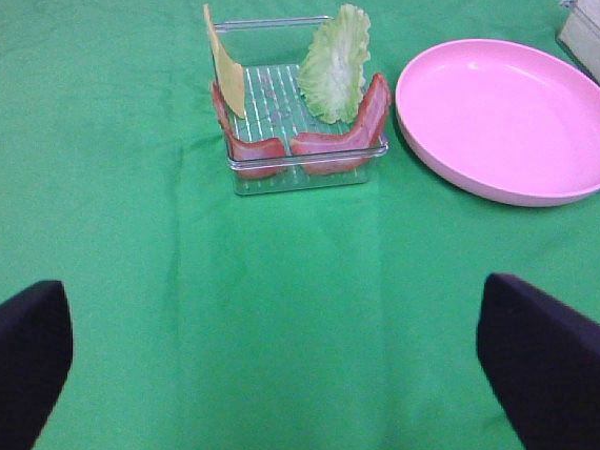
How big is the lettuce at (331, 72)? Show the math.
True size ~ 10.7 cm
Edges: (324, 119), (343, 5)
Size in pixels = sqrt((343 - 324)**2 + (119 - 5)**2) = 116 px
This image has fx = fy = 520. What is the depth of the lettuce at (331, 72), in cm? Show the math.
Depth = focal length * true size / size in pixels = 520 * 10.7 / 116 = 48.0 cm
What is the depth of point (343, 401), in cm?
34.6
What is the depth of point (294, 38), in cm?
54.5
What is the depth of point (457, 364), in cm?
36.6
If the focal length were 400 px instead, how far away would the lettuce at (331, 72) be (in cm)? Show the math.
Depth = focal length * true size / size in pixels = 400 * 10.7 / 116 = 36.9 cm
